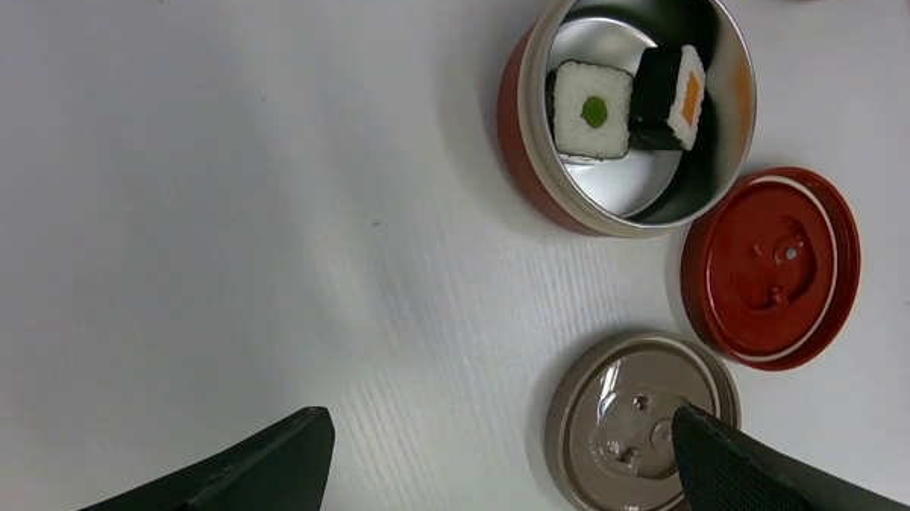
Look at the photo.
(1) Which side of the brown lid at x=618, y=398 needs a block so the red lid at x=769, y=261 can't slide sideways into it, left or right, from the camera's view?
a) left b) right
Solution: b
(2) Would moving the gripper right in the camera's view bring it closer to the red lid at x=769, y=261?
a) no b) yes
Solution: b
